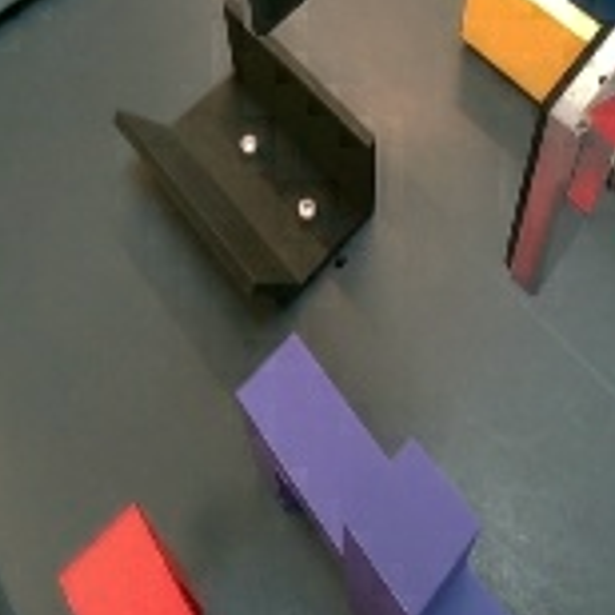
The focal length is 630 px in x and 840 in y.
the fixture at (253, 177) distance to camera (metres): 0.36
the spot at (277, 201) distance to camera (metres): 0.35
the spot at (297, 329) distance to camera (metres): 0.33
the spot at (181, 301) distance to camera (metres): 0.34
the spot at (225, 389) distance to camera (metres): 0.32
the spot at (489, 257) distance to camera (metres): 0.34
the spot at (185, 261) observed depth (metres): 0.35
